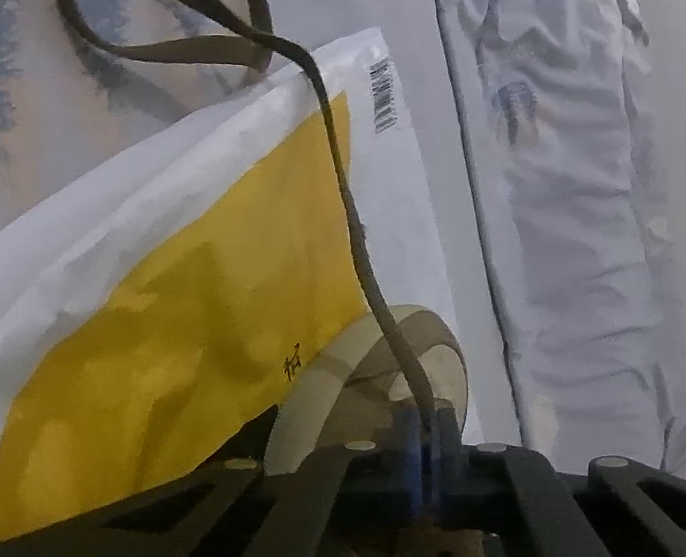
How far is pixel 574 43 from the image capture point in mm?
673

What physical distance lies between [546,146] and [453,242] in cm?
34.8

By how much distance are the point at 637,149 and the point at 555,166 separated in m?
0.376

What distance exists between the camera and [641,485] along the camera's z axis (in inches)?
3.10

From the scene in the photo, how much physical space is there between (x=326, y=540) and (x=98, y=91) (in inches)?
4.65

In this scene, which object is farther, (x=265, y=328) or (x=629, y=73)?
(x=629, y=73)

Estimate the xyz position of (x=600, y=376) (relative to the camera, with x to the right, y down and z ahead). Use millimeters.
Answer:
(430, 167, 855)

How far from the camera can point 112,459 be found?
10.6 centimetres

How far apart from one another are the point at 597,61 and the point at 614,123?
0.111 meters

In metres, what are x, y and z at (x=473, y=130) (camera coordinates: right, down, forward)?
(0.128, -0.149, 0.532)

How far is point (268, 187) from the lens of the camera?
152 millimetres

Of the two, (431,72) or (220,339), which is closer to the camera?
(220,339)

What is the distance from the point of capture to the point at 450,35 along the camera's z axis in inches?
18.77

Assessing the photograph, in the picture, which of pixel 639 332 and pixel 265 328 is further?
pixel 639 332

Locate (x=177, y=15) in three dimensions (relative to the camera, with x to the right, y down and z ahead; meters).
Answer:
(-0.054, -0.081, 0.155)

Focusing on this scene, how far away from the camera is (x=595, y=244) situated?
800 millimetres

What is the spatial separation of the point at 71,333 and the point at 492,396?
0.526 metres

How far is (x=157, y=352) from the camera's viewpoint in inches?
4.67

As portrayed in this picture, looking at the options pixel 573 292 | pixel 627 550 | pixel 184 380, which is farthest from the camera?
pixel 573 292

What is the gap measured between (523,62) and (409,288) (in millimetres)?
501

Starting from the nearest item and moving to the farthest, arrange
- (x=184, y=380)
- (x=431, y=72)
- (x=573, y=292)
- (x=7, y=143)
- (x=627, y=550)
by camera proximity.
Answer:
(x=627, y=550) → (x=7, y=143) → (x=184, y=380) → (x=431, y=72) → (x=573, y=292)

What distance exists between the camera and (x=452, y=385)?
0.234m

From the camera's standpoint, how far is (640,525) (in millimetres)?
68
